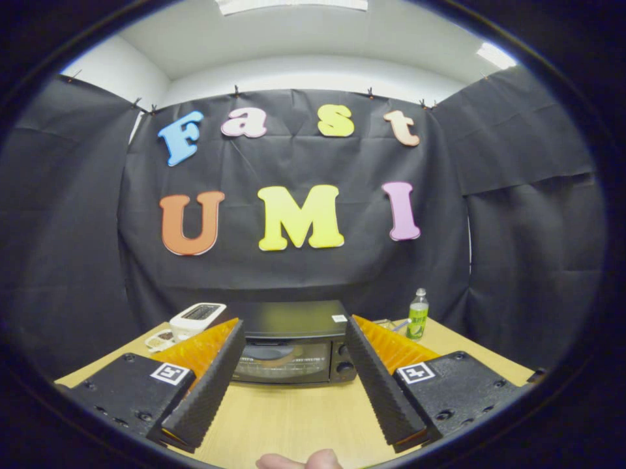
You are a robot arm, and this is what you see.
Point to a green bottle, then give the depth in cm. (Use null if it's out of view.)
(417, 315), 53.5cm

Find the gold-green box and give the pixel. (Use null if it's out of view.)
null

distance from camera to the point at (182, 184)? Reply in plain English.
About 84.3cm.

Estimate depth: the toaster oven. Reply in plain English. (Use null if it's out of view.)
34.9cm, roughly.

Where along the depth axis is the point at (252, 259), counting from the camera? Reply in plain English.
That's 81.1cm.

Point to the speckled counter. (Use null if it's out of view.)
null

